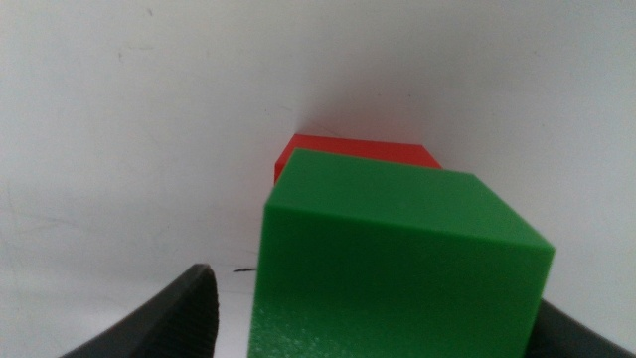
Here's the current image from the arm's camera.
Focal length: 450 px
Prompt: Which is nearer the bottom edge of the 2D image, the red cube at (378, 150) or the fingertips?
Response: The fingertips.

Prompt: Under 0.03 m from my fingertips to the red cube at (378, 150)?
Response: No.

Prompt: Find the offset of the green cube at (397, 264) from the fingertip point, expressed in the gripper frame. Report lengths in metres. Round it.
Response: Right by 0.01 m, up by 0.03 m and back by 0.04 m.

